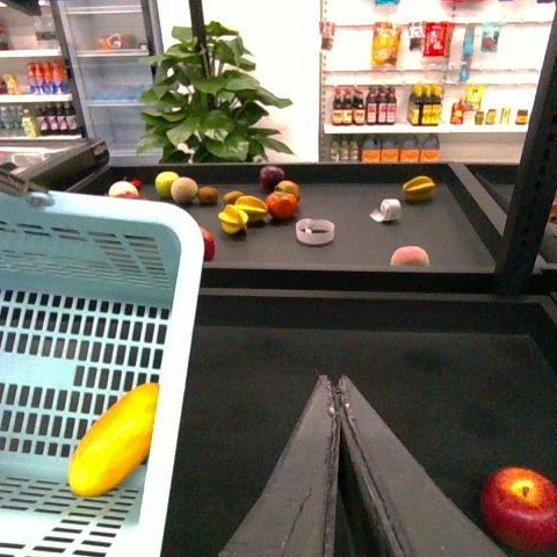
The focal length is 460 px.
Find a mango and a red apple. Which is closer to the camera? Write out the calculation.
Mango: pixel (116, 442), depth ≈ 42.0 cm
Red apple: pixel (523, 506), depth ≈ 47.4 cm
Depths: 42.0 < 47.4
Closer to the camera: mango
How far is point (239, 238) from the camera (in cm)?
115.3
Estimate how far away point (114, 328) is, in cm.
53.7
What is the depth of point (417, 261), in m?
0.964
